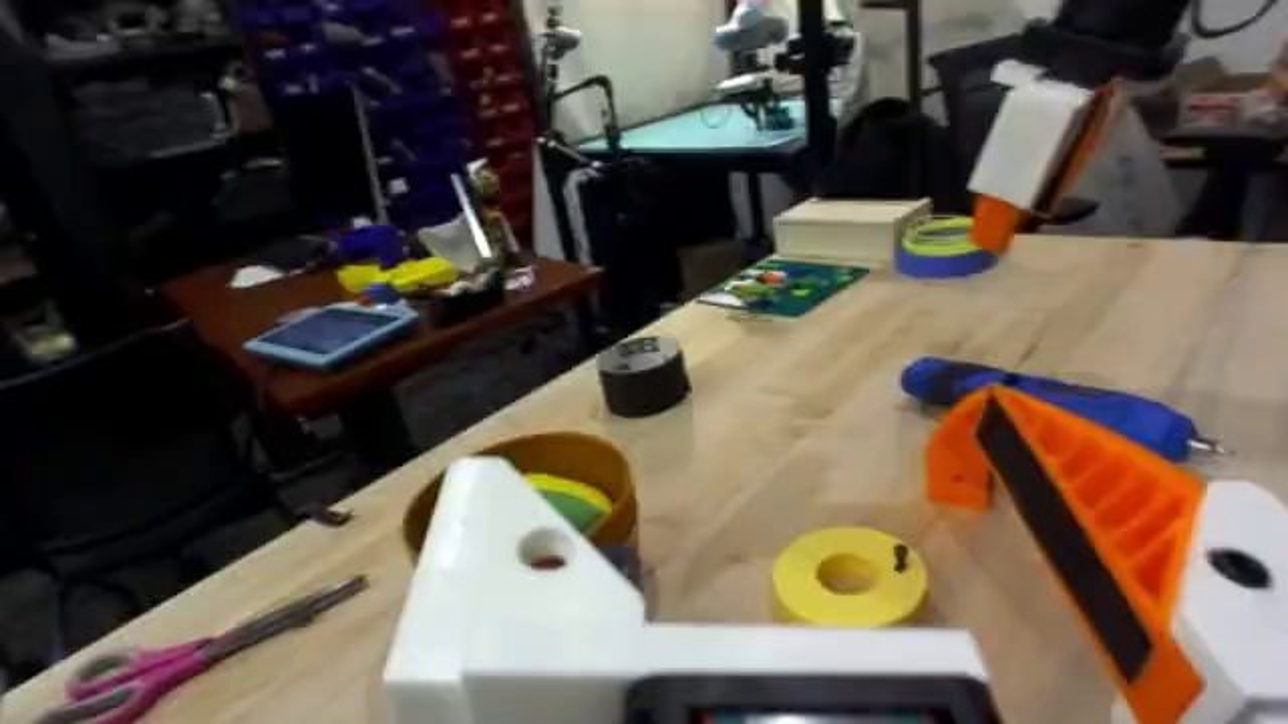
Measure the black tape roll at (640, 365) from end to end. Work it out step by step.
Real size ≈ 8.1 cm
Edge pixels: (602, 387), (684, 366)
Size in pixels = √((684 − 602)² + (387 − 366)²) = 85 px
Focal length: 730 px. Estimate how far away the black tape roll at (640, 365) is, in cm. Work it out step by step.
Distance = focal length × real size ÷ size in pixels = 730 × 8.1 ÷ 85 = 69.6 cm
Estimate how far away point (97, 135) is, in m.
2.789
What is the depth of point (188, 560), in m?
2.250
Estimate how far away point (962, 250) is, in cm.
86.4
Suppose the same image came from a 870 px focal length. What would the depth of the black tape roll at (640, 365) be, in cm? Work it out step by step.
Distance = focal length × real size ÷ size in pixels = 870 × 8.1 ÷ 85 = 82.9 cm
